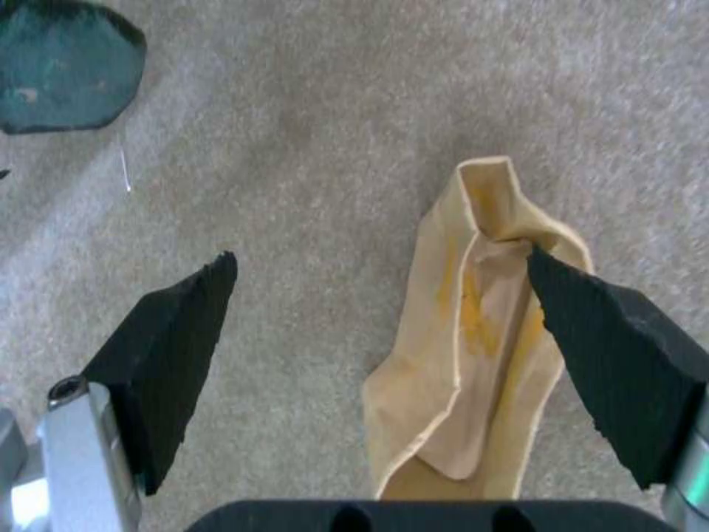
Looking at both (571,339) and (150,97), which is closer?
(571,339)

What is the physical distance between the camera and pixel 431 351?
245mm

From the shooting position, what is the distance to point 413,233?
289 millimetres

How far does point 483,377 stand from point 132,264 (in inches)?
12.90

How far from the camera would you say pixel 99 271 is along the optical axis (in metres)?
0.360

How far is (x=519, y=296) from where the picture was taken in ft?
0.823

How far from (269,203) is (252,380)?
0.117 metres

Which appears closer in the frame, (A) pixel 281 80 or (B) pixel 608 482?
(B) pixel 608 482

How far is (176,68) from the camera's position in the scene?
0.349 meters

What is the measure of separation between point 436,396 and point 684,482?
15.4cm

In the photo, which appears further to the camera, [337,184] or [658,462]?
[337,184]

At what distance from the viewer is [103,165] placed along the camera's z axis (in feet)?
1.199

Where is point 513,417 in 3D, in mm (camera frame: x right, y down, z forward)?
(91, 65, 209)

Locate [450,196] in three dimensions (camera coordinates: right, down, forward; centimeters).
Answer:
(6.0, -3.4, 22.9)

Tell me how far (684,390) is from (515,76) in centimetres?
25.1

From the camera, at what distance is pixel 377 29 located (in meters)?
0.303

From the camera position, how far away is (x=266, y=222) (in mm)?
320

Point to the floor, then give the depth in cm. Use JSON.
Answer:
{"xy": [309, 148], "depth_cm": 31.5}
